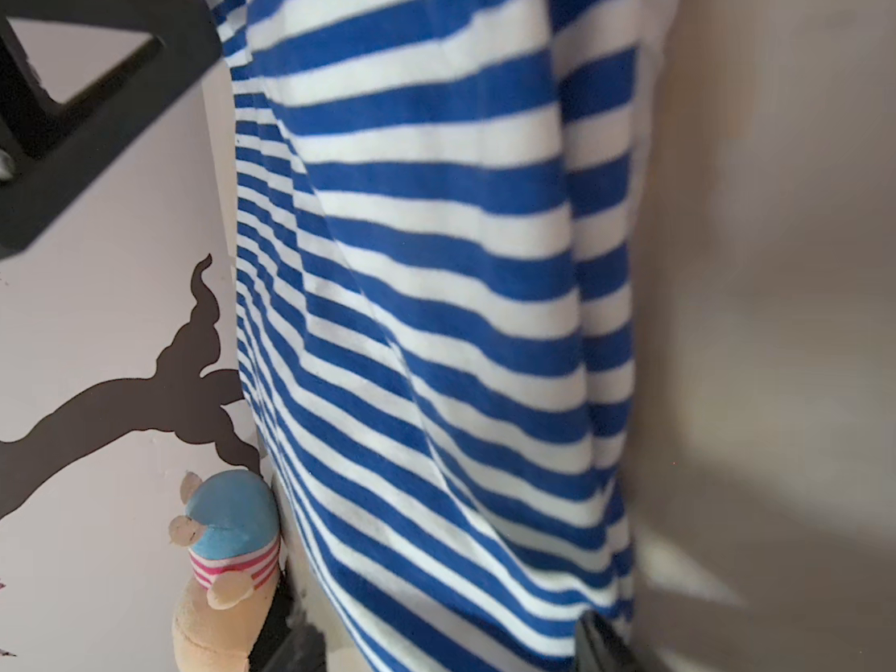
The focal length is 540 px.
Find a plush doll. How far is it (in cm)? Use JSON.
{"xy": [225, 529], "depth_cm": 42.0}
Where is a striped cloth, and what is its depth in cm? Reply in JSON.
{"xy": [424, 13], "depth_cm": 6.9}
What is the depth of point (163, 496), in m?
0.53
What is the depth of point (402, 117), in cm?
8.0
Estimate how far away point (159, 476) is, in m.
0.52
